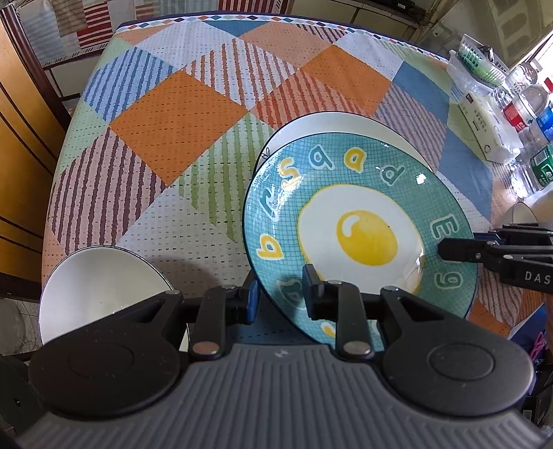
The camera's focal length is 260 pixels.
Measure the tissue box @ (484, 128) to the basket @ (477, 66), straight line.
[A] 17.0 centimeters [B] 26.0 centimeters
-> A
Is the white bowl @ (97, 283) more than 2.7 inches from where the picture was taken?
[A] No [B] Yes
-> B
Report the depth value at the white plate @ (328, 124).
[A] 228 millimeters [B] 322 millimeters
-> A
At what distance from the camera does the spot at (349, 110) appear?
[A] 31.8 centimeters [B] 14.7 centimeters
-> A
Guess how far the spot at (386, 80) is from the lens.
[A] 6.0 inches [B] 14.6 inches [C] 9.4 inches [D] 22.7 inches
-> B
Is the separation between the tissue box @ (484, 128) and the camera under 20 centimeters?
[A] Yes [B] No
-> B
